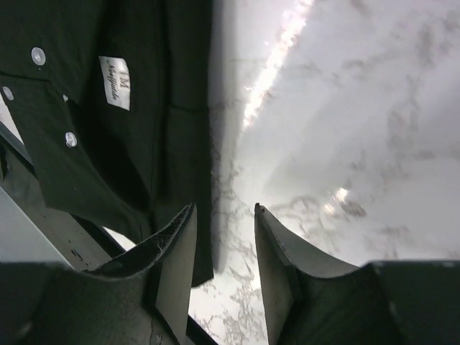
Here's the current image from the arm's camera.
<question>Suppose the black cloth @ (138,164) gets nudged to the left in the picture; would it end up more centred?
A) yes
B) no</question>
<answer>B</answer>
<question>Holding the small white button @ (39,57) still, which way must the gripper be shifted, left or right as the camera sees it, to end up at the small white button @ (39,57)?
A) right
B) left</question>
<answer>B</answer>
